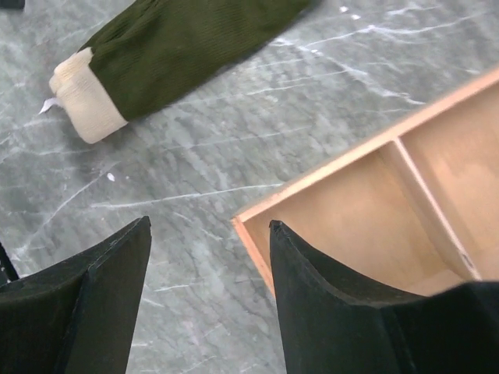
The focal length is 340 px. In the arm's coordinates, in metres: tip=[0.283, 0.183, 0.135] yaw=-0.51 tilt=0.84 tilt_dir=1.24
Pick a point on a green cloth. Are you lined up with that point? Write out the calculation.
Green cloth: pixel (162, 47)
Going straight down, the gripper lands at: (245, 201)
Error right in the picture: about -0.059 m
Error up in the picture: about 0.118 m
Picture right, in the arm's axes = (cos(yaw), sin(yaw)) = (cos(-0.51), sin(-0.51)) = (0.873, -0.488)
Picture up, in the arm's axes = (-sin(yaw), cos(yaw)) = (0.488, 0.873)
Move = error right * picture right + error up * picture up = -0.059 * (0.873, -0.488) + 0.118 * (0.488, 0.873) = (0.006, 0.132) m
Goal = tip + move = (0.283, 0.183) + (0.006, 0.132) = (0.289, 0.315) m
Length of the move = sqrt(0.006^2 + 0.132^2) = 0.132 m
Lined up (within 0.02 m)? 0.132 >= 0.02, so no
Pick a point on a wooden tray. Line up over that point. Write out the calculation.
Wooden tray: pixel (419, 208)
Going straight down, the gripper lands at: (245, 201)
Error right in the picture: about 0.123 m
Error up in the picture: about 0.000 m
Picture right, in the arm's axes = (cos(yaw), sin(yaw)) = (cos(-0.51), sin(-0.51)) = (0.873, -0.488)
Picture up, in the arm's axes = (-sin(yaw), cos(yaw)) = (0.488, 0.873)
Move = error right * picture right + error up * picture up = 0.123 * (0.873, -0.488) + 0.000 * (0.488, 0.873) = (0.107, -0.060) m
Goal = tip + move = (0.283, 0.183) + (0.107, -0.060) = (0.390, 0.123) m
Length of the move = sqrt(0.107^2 + (-0.060)^2) = 0.123 m
Lined up already (within 0.02 m)? 0.123 >= 0.02, so no
